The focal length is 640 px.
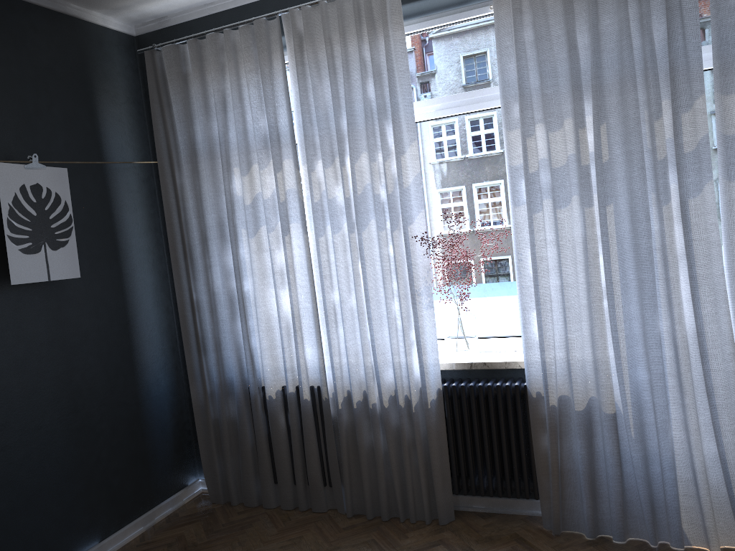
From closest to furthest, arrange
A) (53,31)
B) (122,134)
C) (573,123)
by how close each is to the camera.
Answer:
(573,123) → (53,31) → (122,134)

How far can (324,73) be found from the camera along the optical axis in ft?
10.9

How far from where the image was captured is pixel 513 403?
323 cm

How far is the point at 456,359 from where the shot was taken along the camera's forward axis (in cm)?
340

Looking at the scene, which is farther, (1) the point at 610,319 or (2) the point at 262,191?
(2) the point at 262,191

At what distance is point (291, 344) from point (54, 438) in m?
1.30

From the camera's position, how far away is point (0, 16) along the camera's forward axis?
3117 mm

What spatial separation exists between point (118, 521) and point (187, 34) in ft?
9.37

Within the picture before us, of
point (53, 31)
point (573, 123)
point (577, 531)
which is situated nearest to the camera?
point (573, 123)

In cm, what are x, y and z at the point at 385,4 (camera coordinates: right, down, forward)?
(9, -137, 310)

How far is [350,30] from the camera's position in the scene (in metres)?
3.24

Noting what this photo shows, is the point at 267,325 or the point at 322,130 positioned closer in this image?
the point at 322,130

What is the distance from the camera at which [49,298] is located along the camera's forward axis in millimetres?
3265

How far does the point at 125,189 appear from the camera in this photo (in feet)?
12.5

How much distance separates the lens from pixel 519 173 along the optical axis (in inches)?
118

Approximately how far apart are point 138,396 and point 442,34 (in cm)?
271

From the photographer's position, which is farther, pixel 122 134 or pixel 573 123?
pixel 122 134

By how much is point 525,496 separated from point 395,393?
0.83m

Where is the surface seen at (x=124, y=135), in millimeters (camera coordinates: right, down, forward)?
(-1461, -901, 3828)

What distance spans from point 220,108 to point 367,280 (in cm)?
129

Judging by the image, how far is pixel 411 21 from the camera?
3.48m

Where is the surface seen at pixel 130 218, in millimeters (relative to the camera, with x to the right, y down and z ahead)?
(-1423, -405, 3829)

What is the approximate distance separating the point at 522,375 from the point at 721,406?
3.01 ft
